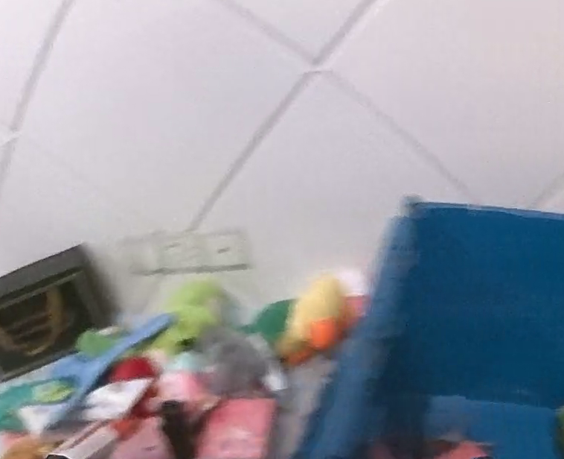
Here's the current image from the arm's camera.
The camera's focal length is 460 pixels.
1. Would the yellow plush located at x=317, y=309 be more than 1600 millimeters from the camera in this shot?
Nope.
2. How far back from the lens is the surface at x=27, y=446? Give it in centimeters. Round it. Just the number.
50
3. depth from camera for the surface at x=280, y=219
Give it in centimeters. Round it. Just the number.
81
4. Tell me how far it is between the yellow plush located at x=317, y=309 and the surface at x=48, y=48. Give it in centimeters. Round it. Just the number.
66
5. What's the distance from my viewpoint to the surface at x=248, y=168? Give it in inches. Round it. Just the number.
31
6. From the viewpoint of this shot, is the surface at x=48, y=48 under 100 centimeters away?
Yep.
